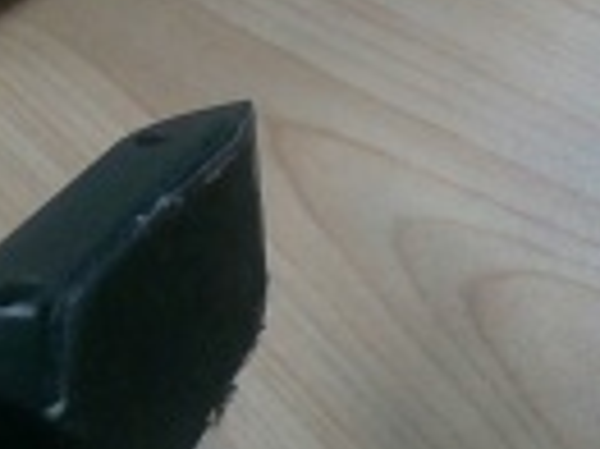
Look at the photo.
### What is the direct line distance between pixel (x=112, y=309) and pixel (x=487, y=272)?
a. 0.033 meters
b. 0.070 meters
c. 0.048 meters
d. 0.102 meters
b.

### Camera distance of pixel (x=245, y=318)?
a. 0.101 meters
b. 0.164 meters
a.

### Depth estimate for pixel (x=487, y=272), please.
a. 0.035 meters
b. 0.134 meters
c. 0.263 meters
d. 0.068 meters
b.

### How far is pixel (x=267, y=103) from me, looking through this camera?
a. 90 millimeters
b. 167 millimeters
b.

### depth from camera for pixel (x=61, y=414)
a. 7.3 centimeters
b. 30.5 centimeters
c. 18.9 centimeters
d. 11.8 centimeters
a.

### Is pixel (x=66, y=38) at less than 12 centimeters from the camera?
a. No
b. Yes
a.

